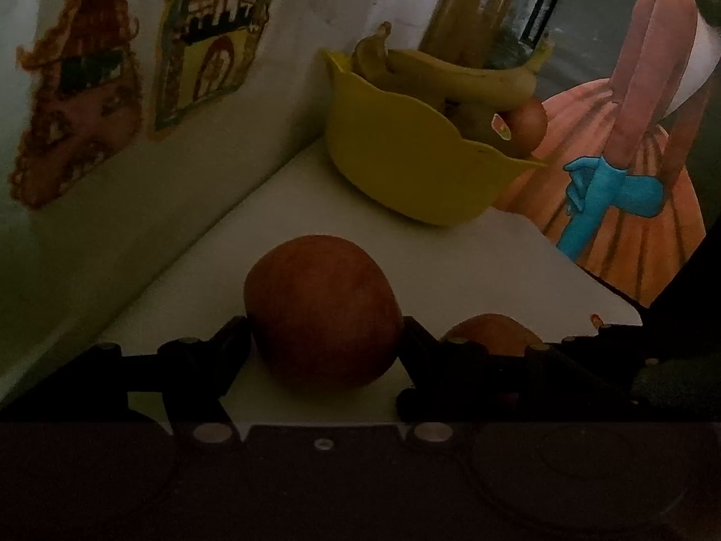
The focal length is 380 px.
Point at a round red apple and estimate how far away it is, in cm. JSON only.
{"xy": [322, 312], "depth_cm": 12.2}
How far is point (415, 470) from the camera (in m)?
0.050
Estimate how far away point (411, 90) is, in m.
0.260
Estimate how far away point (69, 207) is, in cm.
9.1
